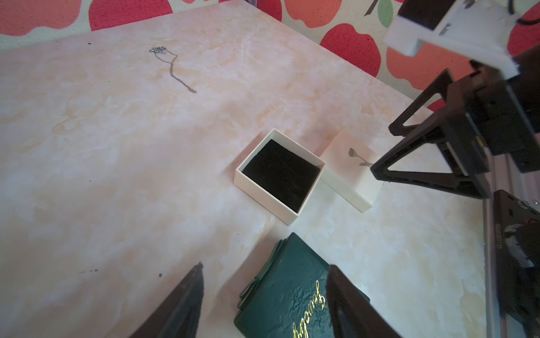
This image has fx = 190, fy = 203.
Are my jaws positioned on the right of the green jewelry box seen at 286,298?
no
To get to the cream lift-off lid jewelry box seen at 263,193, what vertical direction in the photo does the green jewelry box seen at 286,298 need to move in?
up
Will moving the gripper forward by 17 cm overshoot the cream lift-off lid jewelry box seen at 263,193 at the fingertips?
yes
